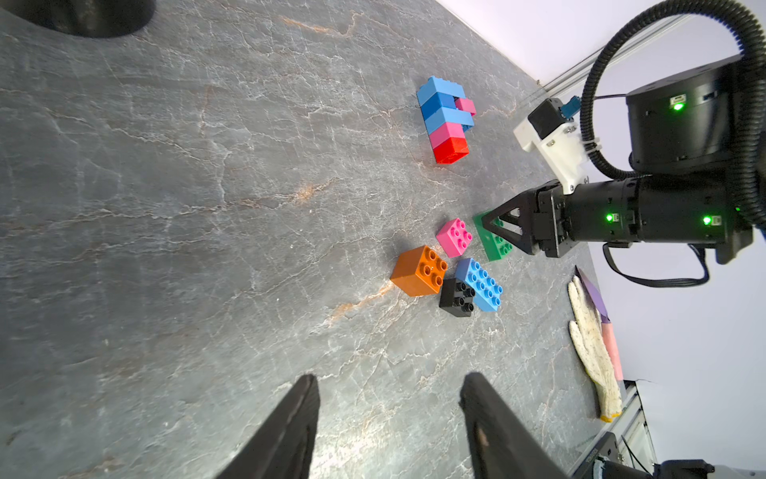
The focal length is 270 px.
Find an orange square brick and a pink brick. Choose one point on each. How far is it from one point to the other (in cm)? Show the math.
Orange square brick: at (421, 268), depth ≈ 24.8 cm
Pink brick: at (453, 236), depth ≈ 31.2 cm
Offset across the image ≈ 5.3 cm
Depth offset = 31.2 - 24.8 = 6.4 cm
Straight-line distance = sqrt(offset across the image^2 + depth offset^2) = sqrt(5.3^2 + 6.4^2) = 8.3 cm
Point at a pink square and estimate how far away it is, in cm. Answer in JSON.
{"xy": [464, 103], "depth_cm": 37.2}
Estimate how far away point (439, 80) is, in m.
0.348
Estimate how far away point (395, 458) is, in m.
0.229
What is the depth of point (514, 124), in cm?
53.9
